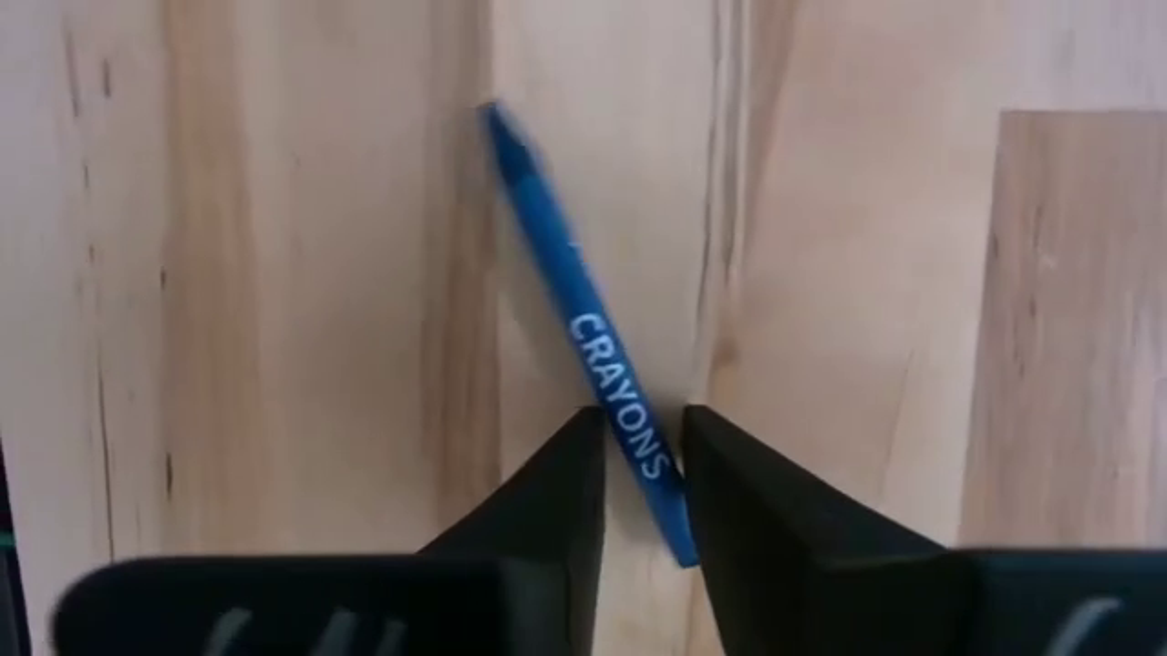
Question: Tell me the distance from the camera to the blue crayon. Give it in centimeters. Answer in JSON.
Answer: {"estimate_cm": 9.6}

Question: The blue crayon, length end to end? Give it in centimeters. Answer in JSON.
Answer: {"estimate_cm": 8.7}

